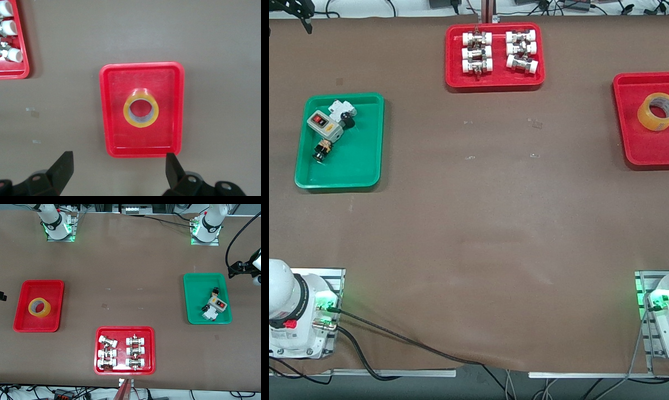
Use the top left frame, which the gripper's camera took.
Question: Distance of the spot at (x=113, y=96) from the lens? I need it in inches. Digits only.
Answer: 21.3

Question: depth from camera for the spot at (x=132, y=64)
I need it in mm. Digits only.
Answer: 486

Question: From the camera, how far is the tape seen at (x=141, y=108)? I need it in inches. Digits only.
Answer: 21.6

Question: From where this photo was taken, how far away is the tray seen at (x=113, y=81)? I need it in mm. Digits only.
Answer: 527

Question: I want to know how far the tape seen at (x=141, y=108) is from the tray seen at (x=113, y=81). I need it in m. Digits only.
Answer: 0.130

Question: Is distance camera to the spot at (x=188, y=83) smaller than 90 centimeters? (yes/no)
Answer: yes

